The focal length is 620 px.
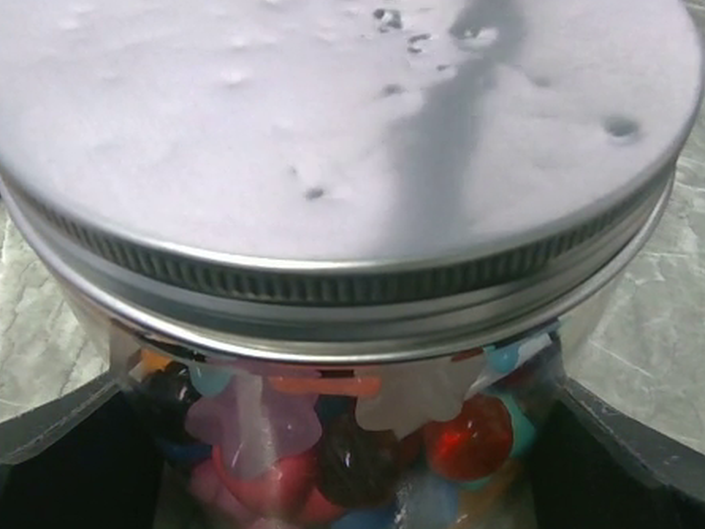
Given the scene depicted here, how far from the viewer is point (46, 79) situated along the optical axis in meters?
0.063

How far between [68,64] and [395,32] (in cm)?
3.4

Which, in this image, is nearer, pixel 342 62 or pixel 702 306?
pixel 342 62

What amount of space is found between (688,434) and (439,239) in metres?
0.127

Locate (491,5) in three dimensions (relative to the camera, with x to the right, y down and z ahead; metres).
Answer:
(0.016, -0.030, 0.071)

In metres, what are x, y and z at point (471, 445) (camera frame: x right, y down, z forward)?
(0.017, 0.025, 0.085)

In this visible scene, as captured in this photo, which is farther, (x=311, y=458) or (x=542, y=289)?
(x=311, y=458)

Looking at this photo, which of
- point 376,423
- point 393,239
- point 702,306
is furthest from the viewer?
point 702,306

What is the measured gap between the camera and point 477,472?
0.095 m

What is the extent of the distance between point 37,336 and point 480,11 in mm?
141

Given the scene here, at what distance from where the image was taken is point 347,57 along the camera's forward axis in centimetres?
6.5

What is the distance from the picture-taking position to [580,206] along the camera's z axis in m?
0.052

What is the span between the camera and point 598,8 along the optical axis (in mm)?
71

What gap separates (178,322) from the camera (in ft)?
0.191

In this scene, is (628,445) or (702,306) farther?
(702,306)

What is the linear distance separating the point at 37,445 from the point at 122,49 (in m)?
0.057

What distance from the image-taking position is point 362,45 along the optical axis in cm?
6.7

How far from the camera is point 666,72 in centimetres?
6.4

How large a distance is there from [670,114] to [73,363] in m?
0.146

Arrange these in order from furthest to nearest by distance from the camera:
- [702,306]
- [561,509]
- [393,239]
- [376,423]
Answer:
[702,306] > [561,509] > [376,423] > [393,239]

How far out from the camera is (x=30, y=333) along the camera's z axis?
16.3 cm

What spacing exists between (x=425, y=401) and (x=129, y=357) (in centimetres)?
3.6

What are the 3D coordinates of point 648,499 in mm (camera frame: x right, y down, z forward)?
(38, 30, 75)
